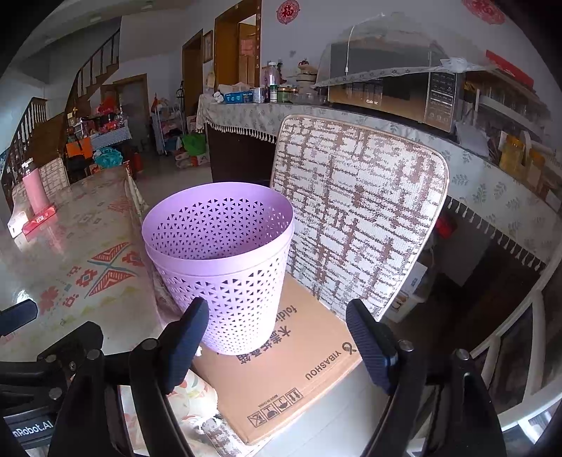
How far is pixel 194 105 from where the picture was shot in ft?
9.99

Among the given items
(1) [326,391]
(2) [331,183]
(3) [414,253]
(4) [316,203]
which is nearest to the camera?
(1) [326,391]

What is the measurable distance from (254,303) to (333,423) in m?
0.74

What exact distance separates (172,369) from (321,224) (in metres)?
0.45

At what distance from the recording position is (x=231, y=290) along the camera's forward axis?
0.23m

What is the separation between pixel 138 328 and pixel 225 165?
157.8 centimetres

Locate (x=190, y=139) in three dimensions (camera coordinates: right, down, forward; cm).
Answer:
(-127.4, -150.6, 270.7)

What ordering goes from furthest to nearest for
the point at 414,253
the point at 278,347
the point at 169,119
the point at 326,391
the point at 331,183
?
1. the point at 169,119
2. the point at 331,183
3. the point at 278,347
4. the point at 414,253
5. the point at 326,391

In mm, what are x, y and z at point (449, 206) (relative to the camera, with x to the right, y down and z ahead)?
(513, -107, 488)

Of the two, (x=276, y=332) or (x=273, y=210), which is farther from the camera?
(x=276, y=332)

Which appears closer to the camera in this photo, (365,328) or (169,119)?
(365,328)

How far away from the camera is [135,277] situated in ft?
0.69

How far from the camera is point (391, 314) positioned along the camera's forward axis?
36.76 inches

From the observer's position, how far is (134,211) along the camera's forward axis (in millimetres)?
347

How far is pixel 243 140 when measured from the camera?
56.61 inches

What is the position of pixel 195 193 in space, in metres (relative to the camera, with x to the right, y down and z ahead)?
(-0.143, -0.086, 0.348)

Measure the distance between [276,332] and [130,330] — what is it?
1.005 ft

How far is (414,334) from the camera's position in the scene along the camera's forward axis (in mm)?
881

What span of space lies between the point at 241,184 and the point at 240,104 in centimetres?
102.0

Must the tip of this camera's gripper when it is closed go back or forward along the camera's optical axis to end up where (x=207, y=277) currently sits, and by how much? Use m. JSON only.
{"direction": "forward", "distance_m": 0.079}

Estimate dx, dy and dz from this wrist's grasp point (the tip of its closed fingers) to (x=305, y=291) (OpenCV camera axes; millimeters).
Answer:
(65, 78, 367)

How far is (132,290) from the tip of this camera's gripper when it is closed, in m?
0.17

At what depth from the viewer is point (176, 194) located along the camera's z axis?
32.3cm

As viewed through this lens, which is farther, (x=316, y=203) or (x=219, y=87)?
(x=219, y=87)

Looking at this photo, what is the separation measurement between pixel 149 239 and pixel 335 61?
2.836 feet

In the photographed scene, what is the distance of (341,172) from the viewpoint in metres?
0.41

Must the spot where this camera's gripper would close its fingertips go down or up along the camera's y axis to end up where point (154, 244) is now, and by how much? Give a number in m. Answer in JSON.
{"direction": "up", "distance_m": 0.033}
